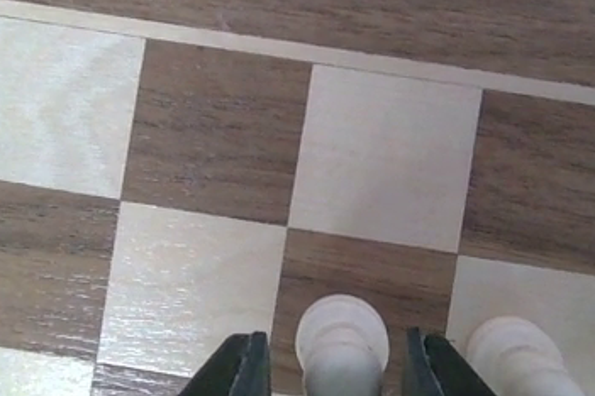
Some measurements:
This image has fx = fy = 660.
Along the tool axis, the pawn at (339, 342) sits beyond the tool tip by 0.7 centimetres.
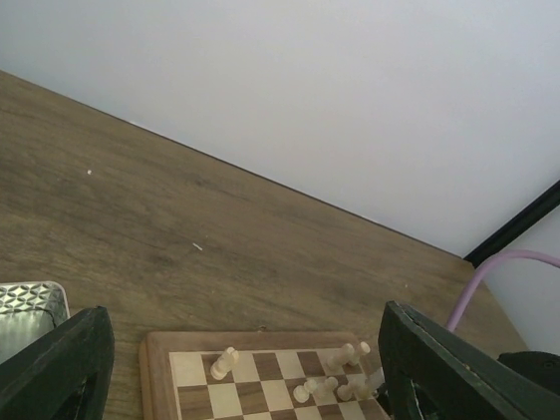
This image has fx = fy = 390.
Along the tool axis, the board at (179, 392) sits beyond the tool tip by 16.7 centimetres.
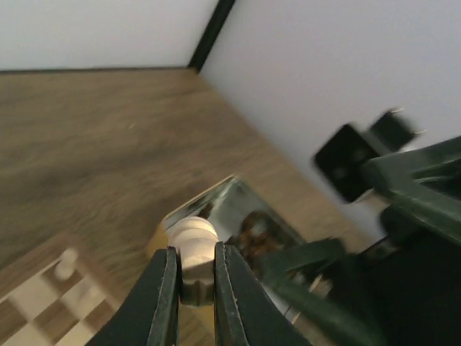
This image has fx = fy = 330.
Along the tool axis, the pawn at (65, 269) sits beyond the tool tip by 16.7 centimetres.
